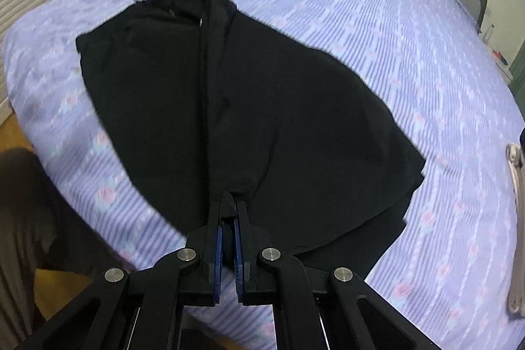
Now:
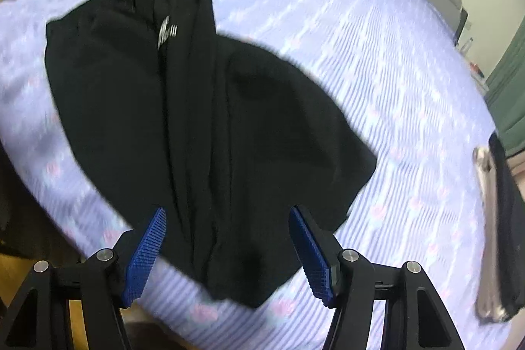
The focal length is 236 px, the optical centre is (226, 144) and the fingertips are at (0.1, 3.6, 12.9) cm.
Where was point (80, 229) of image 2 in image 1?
[141, 254]
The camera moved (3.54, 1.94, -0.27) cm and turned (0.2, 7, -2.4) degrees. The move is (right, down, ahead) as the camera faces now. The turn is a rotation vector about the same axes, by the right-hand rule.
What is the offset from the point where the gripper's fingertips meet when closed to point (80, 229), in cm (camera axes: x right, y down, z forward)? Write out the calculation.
In image 1: (141, 254)
Lens distortion: too large to triangulate
Estimated depth ≈ 19.5 cm
Right of the camera ≈ -14.8 cm
Down from the camera ≈ 8.6 cm
Offset = (right, down, depth) - fingertips = (-14.8, 8.6, 19.5) - (0.1, 3.6, 12.9) = (-14.9, 5.0, 6.6) cm
Is that point where the fingertips would close? no
